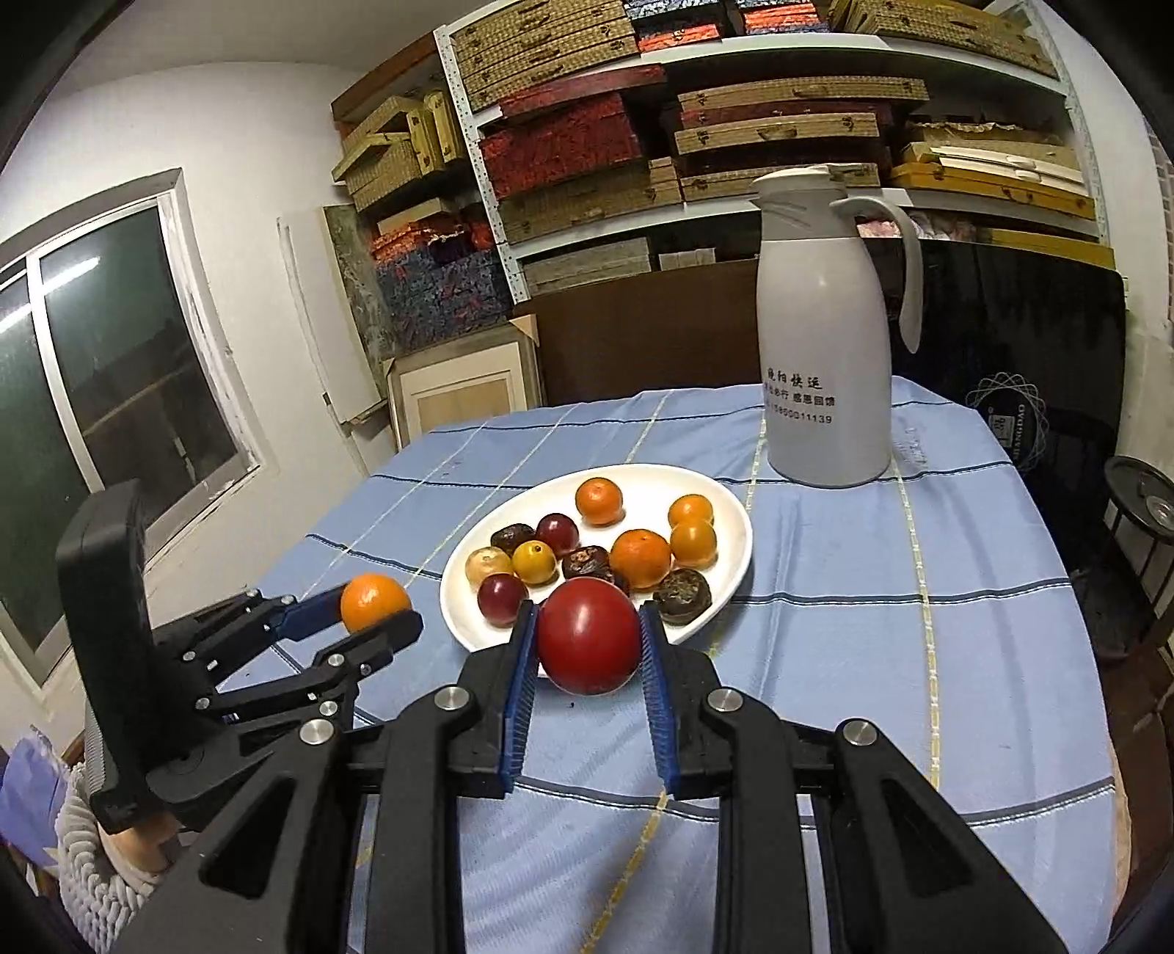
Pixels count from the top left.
[request] Which has more distance from the camera: the red tomato @ x=588, y=627 or the dark red fruit @ x=499, y=594?
[reply] the dark red fruit
[request] Measure the width of the red tomato @ x=588, y=627 from the image.
[reply] about 2.6 cm
[request] Which one is less deep in the scene, the orange fruit @ x=368, y=597 or the white plate?
[reply] the orange fruit
